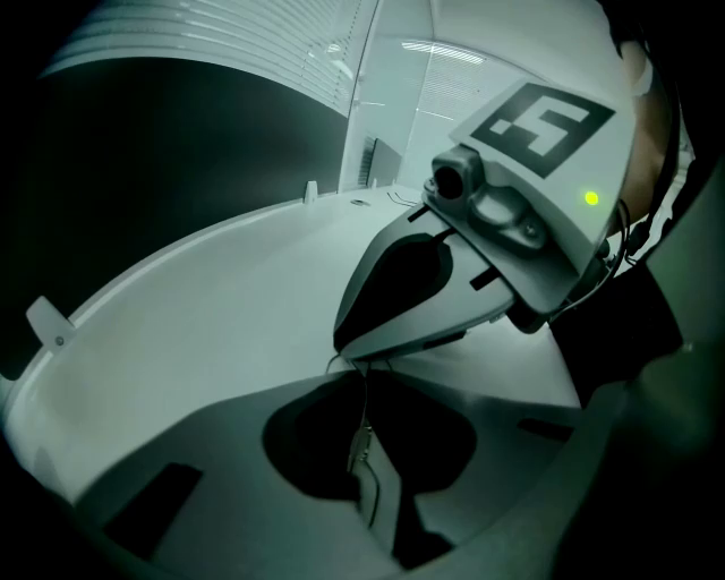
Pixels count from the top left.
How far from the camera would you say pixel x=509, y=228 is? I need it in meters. 0.070 meters.
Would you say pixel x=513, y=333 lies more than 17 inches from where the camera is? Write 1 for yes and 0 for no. 0
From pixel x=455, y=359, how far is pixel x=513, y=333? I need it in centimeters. 12.2 centimeters.
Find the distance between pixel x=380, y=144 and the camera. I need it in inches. 24.9 inches.
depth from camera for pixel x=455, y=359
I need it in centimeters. 13.8 centimeters.
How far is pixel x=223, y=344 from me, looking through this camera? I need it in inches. 4.0 inches.
